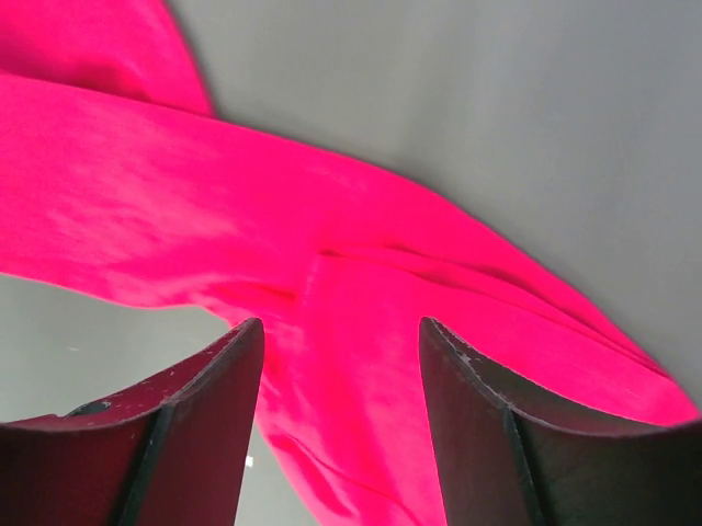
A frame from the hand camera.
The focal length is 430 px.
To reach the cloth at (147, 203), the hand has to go left.
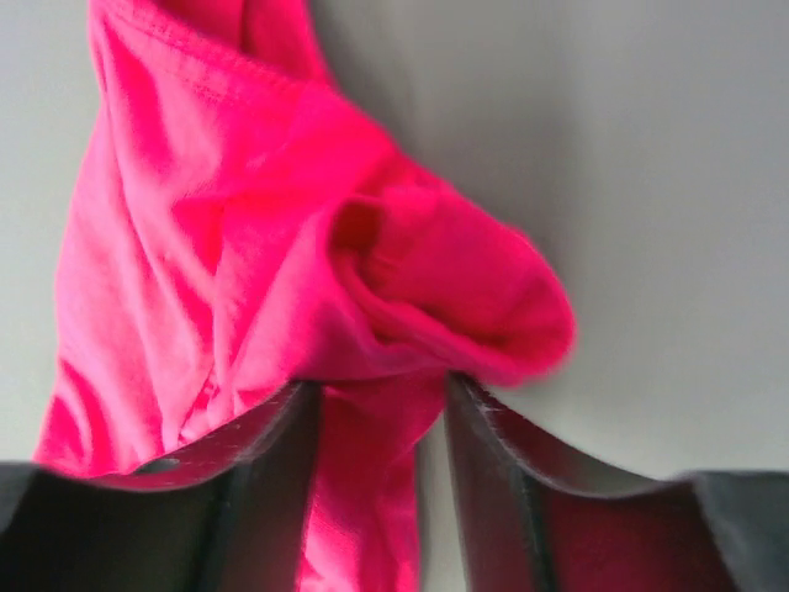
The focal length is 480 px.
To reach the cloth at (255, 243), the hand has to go left.
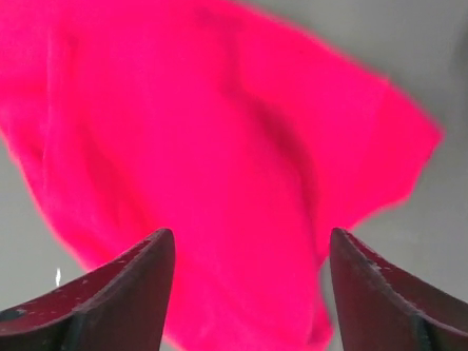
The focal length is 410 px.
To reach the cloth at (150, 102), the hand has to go left.
